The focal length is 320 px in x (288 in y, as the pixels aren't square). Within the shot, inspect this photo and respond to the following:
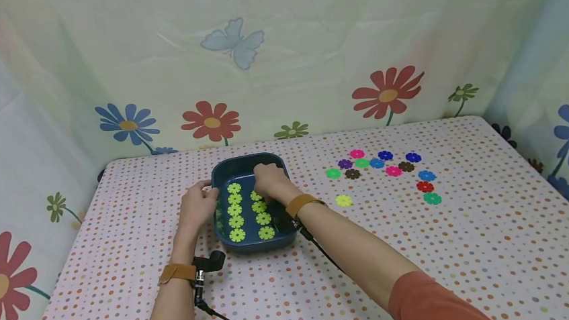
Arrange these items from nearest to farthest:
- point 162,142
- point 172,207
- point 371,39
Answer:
point 371,39
point 172,207
point 162,142

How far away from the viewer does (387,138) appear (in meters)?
0.842

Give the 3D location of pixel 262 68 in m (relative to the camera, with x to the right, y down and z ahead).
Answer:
(-0.048, -0.219, 0.679)

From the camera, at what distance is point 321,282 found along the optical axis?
58.7 cm

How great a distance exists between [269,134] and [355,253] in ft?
1.588

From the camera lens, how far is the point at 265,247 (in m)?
0.642

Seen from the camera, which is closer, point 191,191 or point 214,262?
point 214,262

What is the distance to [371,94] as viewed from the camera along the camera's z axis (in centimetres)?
77.5

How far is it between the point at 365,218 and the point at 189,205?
1.148ft

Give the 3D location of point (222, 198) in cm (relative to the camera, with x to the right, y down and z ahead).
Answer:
(-14.5, 9.9, 73.1)

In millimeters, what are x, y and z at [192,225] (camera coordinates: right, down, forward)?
(-164, 129, 556)

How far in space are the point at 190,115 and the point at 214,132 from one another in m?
0.089

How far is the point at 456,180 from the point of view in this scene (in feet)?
2.409

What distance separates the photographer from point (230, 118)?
0.789 meters

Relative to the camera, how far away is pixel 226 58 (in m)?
0.639

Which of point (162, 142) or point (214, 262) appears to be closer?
point (214, 262)

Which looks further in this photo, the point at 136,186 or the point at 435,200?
the point at 136,186

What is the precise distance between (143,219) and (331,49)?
589 millimetres

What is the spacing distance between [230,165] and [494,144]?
612 mm

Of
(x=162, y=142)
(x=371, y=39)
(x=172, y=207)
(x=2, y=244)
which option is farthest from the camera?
(x=162, y=142)

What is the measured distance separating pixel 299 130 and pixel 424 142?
30.1cm

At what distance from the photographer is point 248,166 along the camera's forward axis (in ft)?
2.526

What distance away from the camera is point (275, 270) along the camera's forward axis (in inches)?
23.86
